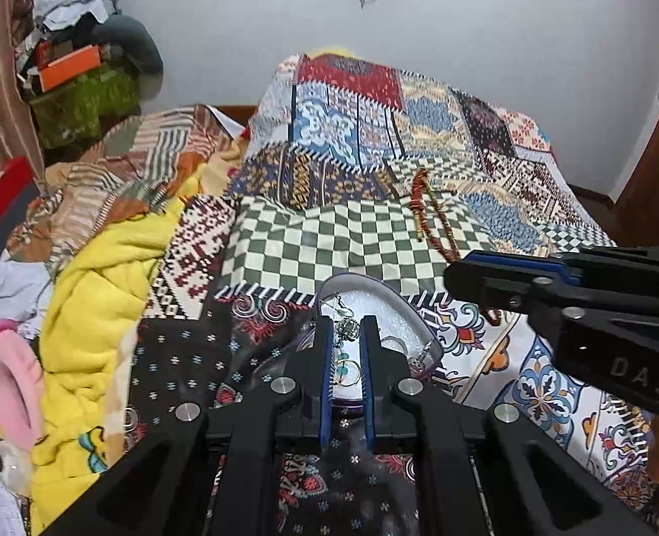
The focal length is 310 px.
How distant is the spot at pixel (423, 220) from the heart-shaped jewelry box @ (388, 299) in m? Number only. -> 0.112
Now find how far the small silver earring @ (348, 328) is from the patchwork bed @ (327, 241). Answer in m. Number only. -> 0.094
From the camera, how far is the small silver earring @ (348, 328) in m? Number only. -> 0.210
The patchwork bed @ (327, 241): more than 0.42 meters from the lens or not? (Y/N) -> N
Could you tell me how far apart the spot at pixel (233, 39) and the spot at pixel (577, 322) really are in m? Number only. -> 1.538
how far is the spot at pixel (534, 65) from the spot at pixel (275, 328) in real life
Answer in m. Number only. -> 1.698
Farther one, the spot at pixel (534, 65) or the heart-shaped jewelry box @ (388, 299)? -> spot at pixel (534, 65)
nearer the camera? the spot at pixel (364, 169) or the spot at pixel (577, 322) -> spot at pixel (577, 322)
